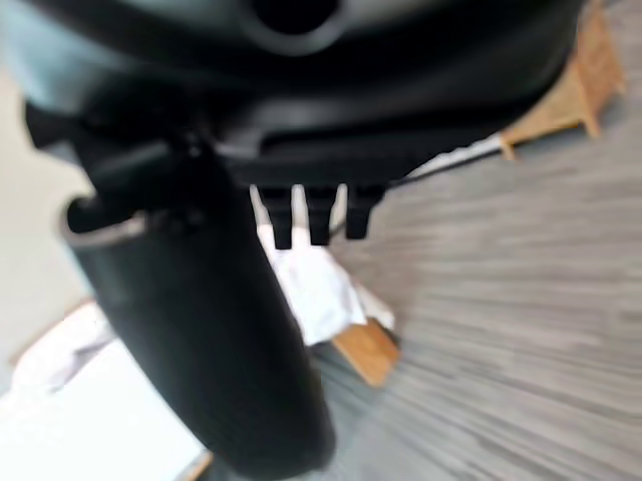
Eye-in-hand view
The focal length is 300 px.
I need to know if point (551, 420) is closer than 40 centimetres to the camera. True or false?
False.
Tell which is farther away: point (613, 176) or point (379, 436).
Point (613, 176).
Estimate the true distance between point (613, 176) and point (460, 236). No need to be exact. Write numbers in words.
Fifty-five centimetres.
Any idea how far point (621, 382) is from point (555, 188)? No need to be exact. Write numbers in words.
Eighty-nine centimetres.
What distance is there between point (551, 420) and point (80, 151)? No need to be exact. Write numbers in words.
Eighty-eight centimetres.
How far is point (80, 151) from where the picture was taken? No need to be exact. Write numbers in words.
Five centimetres.
